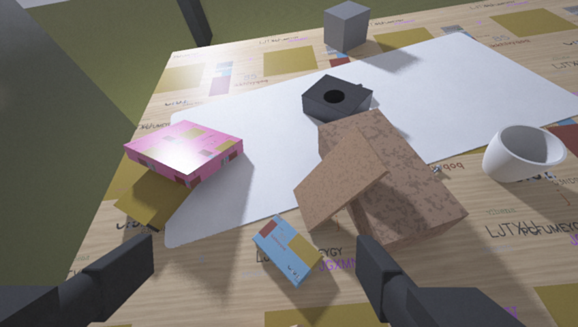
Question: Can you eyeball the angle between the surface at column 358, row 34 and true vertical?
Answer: 0 deg

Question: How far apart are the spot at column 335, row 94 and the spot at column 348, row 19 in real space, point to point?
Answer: 5.9 inches

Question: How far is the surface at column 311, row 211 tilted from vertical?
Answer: 42 deg

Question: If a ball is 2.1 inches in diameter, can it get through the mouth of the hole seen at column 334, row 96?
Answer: no

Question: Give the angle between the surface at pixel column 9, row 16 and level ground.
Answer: 90 deg

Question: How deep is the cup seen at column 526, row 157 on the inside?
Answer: 1.5 inches

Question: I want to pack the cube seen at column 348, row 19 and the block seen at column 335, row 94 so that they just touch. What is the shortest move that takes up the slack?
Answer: 4.2 inches

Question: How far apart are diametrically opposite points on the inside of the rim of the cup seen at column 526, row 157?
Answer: 1.7 inches

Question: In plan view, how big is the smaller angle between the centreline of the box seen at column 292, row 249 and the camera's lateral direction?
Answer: 45 deg

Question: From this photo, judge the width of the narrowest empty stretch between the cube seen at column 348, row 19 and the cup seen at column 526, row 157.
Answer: 10.0 inches

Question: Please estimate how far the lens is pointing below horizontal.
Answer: 54 deg

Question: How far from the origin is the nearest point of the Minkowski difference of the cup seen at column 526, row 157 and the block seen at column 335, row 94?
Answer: 4.9 inches

